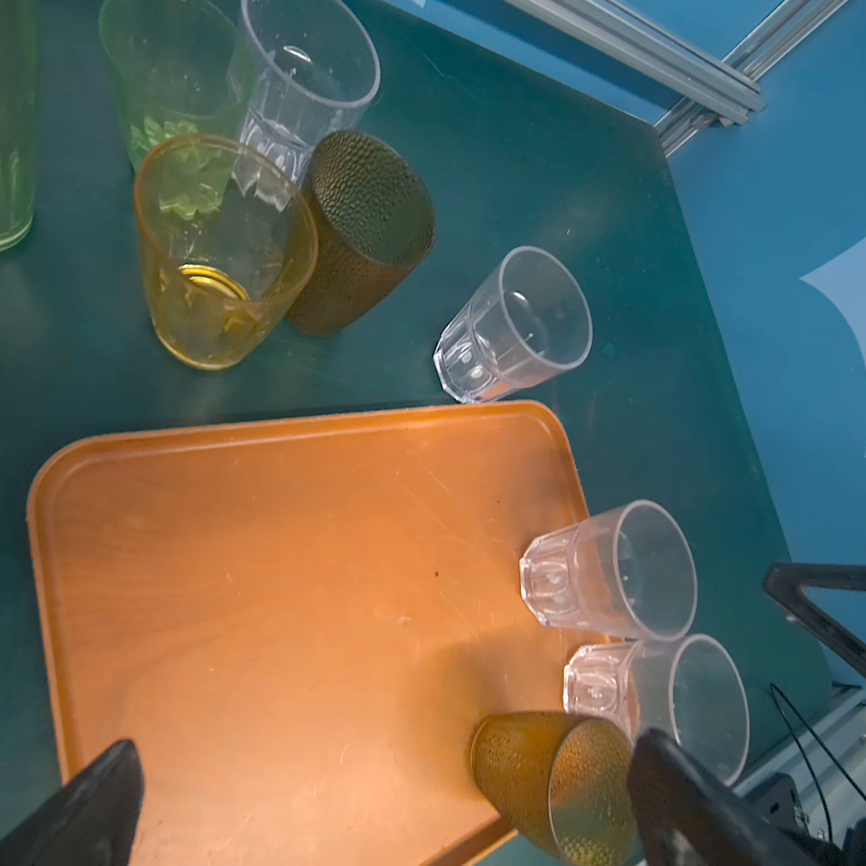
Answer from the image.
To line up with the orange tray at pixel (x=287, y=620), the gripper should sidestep left.
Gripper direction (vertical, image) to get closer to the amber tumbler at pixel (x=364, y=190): up.
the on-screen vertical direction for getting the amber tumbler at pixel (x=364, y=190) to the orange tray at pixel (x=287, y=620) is down
